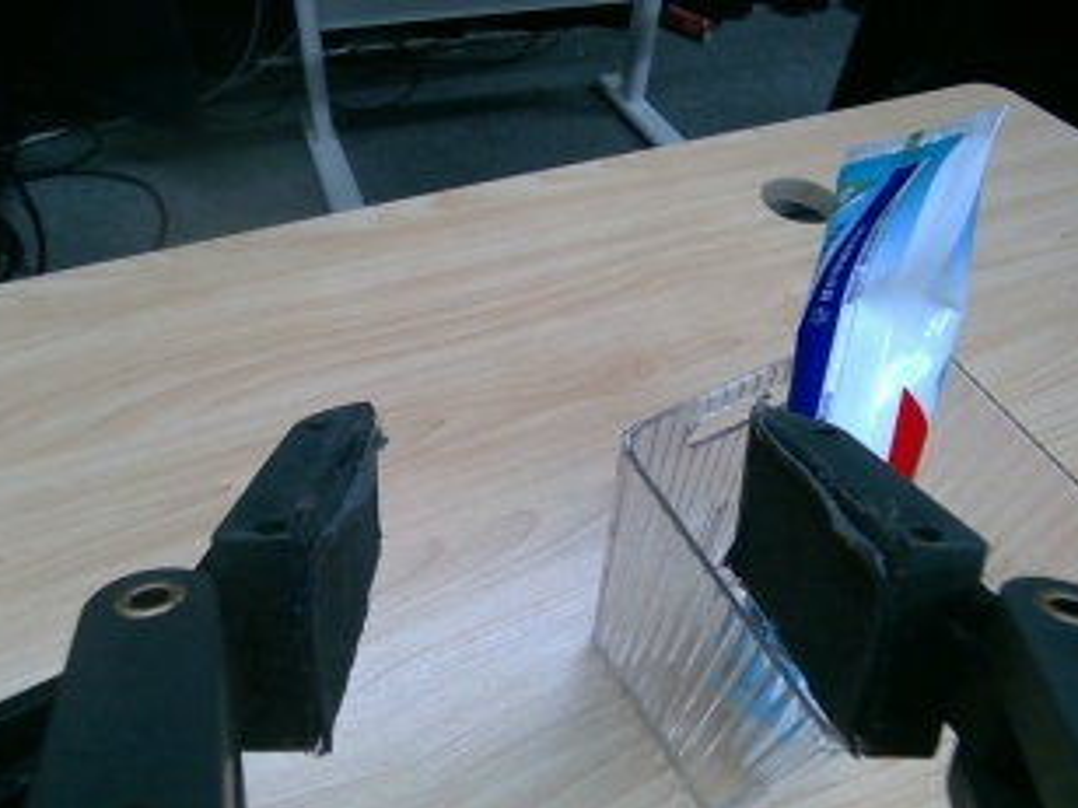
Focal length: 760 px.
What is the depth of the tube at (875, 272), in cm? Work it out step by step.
True size ≈ 3.9 cm
Opposite edges: (820, 258), (966, 296)
Size in pixels = √((966 - 820)² + (296 - 258)²) = 151 px
Depth = focal length × true size / size in pixels = 760 × 3.9 / 151 = 19.6 cm
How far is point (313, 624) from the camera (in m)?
0.072
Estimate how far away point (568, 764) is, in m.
0.258
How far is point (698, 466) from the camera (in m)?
0.232
